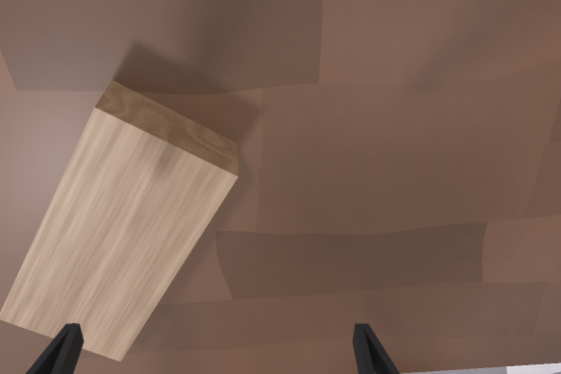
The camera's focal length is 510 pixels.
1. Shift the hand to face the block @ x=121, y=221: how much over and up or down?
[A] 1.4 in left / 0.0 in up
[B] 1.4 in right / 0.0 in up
[A] 1.4 in left / 0.0 in up
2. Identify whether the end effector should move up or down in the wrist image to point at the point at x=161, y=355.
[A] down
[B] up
[A] down
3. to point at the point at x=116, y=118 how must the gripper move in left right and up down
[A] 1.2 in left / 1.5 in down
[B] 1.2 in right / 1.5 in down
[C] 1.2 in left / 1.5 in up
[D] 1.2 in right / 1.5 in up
[C] 1.2 in left / 1.5 in up
